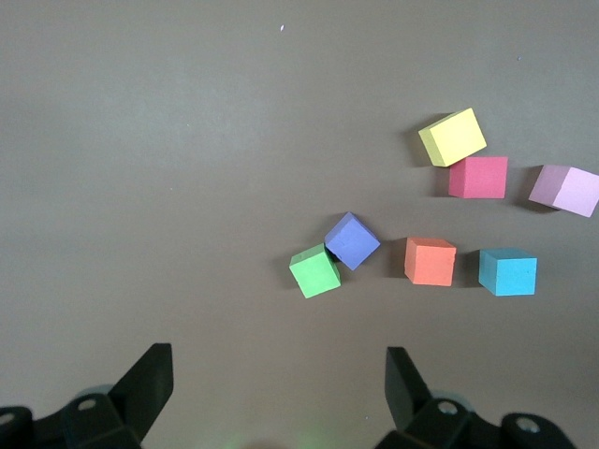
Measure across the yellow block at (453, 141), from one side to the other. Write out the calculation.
Physical span ≈ 6.3 cm
Edges: (443, 118), (462, 158)
Apparent span = √((462 − 443)² + (158 − 118)²) = 44 px
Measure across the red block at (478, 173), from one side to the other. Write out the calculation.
Physical span ≈ 5.8 cm
Edges: (478, 157), (478, 197)
Apparent span = 197 − 157 = 40 px
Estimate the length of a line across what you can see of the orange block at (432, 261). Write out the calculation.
Physical span ≈ 7.8 cm
Edges: (404, 259), (454, 264)
Apparent span = √((454 − 404)² + (264 − 259)²) = 50 px
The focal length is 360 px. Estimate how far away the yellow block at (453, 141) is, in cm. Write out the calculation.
Distance = focal length × physical span ÷ apparent span = 360 × 6.3 ÷ 44 = 51.5 cm
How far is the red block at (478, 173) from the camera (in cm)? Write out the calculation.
Distance = focal length × physical span ÷ apparent span = 360 × 5.8 ÷ 40 = 52.2 cm
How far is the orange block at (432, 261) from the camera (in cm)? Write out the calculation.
Distance = focal length × physical span ÷ apparent span = 360 × 7.8 ÷ 50 = 56.2 cm
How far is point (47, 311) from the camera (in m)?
0.65
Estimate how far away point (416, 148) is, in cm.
57.6
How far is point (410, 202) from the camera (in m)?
0.59
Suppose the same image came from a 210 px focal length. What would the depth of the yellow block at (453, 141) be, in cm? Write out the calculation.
Distance = focal length × physical span ÷ apparent span = 210 × 6.3 ÷ 44 = 30.1 cm
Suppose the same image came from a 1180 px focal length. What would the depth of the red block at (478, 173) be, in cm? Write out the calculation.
Distance = focal length × physical span ÷ apparent span = 1180 × 5.8 ÷ 40 = 171.1 cm
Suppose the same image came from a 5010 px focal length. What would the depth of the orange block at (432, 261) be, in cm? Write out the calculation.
Distance = focal length × physical span ÷ apparent span = 5010 × 7.8 ÷ 50 = 781.6 cm
